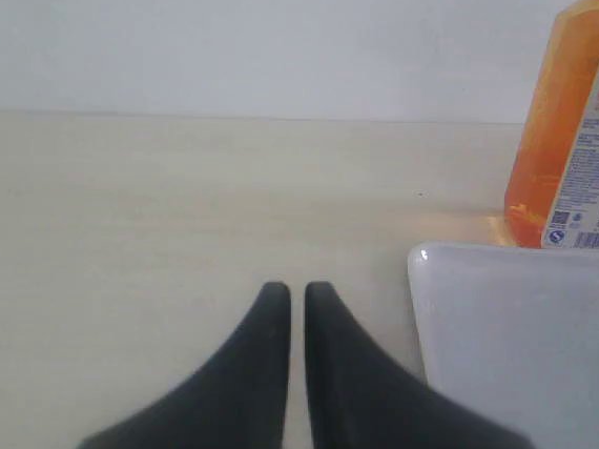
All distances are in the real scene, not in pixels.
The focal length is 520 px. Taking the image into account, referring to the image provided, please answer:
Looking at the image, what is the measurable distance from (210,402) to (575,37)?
404mm

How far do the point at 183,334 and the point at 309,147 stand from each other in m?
0.314

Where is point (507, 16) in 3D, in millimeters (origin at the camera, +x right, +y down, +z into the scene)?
(245, -245, 603)

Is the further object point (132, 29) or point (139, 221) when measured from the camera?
point (132, 29)

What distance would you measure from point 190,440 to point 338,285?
0.361m

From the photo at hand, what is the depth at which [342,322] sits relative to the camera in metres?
0.096

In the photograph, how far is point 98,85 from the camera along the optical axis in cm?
65.0

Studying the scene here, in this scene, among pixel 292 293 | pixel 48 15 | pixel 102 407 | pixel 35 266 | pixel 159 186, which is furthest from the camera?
pixel 48 15

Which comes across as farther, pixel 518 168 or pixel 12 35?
pixel 12 35

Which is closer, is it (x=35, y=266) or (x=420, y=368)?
(x=420, y=368)

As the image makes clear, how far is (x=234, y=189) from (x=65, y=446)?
0.941 feet

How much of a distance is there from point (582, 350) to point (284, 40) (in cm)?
45.3

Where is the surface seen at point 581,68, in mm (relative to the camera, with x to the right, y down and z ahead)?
(202, -111, 368)

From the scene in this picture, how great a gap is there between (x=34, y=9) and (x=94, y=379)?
468 millimetres

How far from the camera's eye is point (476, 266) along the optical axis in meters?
0.428

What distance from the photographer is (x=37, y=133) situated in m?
0.614

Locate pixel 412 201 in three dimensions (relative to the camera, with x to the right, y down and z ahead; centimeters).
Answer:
(11.4, -2.3, 52.2)

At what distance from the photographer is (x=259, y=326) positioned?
9.3 centimetres

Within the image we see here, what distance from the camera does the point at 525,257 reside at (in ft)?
1.411

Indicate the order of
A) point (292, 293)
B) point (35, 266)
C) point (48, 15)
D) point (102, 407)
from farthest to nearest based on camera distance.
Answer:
point (48, 15) > point (35, 266) > point (102, 407) > point (292, 293)

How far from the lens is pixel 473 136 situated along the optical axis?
2.174ft

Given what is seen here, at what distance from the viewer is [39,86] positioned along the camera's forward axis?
0.651m

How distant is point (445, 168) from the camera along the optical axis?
58.2 centimetres
